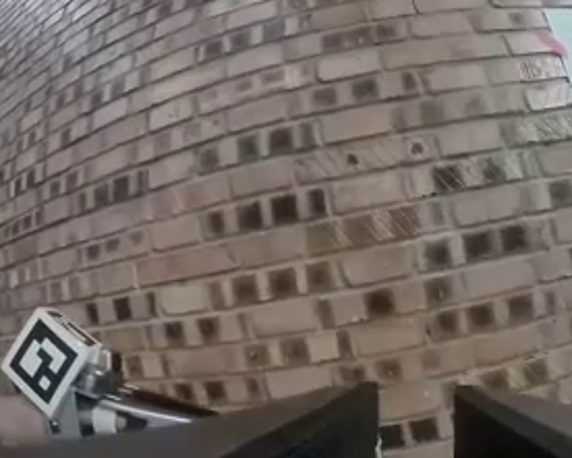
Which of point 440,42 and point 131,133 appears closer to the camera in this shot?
point 440,42

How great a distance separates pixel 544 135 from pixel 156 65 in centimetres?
82.3

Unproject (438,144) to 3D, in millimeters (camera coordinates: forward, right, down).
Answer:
(469, 245, -147)

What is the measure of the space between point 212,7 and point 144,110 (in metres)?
0.272

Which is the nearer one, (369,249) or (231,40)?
(369,249)

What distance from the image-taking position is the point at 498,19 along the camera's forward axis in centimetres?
44.1

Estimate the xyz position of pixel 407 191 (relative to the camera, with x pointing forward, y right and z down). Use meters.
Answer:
(0.482, 0.193, -0.063)

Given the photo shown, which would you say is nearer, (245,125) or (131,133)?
(245,125)

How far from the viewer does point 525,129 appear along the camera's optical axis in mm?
412

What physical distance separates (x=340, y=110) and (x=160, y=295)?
487 millimetres

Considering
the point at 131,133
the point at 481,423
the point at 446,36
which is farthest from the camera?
the point at 131,133

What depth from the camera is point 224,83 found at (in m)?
0.628

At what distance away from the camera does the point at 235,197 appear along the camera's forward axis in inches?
23.35

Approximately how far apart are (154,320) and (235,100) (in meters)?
0.450

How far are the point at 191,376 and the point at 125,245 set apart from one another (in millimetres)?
293

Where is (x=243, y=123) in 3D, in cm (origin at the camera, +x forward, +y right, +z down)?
(60.2, -8.5, -19.5)

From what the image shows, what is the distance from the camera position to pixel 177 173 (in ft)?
2.120

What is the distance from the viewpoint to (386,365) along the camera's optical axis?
47.4 cm

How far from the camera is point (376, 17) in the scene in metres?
0.529

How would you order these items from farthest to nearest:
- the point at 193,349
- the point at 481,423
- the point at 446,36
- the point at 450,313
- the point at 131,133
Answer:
the point at 131,133, the point at 193,349, the point at 446,36, the point at 450,313, the point at 481,423

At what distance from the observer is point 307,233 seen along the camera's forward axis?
1.764 feet

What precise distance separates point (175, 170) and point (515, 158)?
63.5cm

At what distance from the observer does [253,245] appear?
57.2 centimetres
